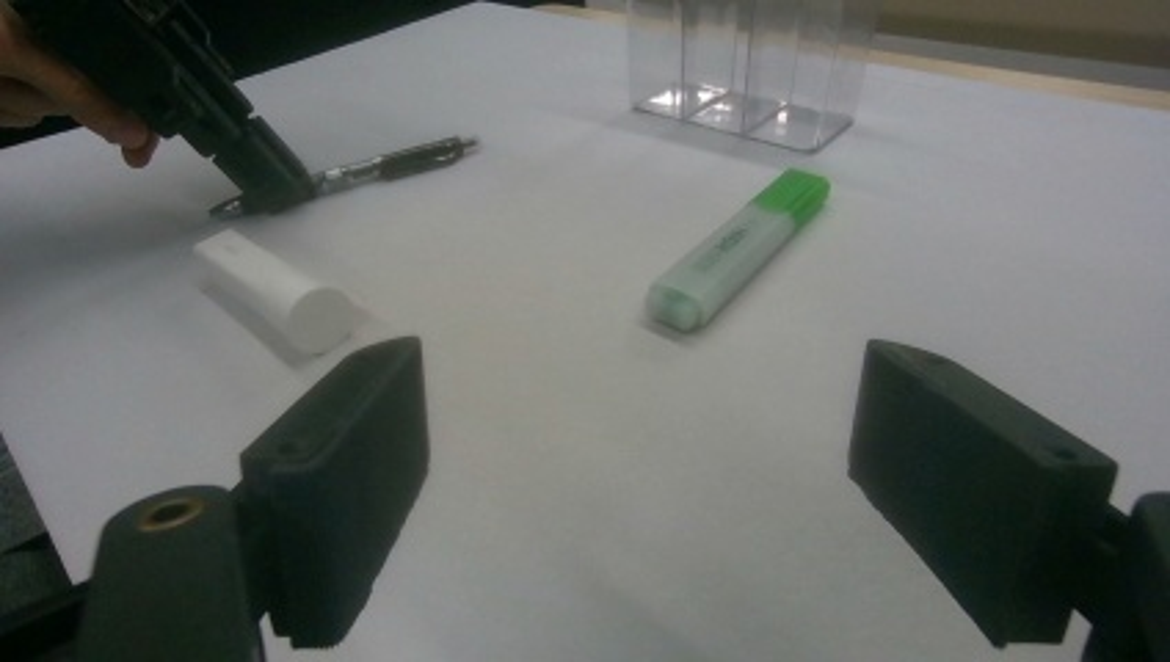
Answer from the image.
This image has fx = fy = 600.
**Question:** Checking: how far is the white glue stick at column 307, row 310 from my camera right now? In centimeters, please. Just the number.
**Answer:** 21.9

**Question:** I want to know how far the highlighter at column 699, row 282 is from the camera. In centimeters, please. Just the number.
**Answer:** 22.4

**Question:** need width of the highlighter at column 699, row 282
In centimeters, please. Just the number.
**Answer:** 2.3

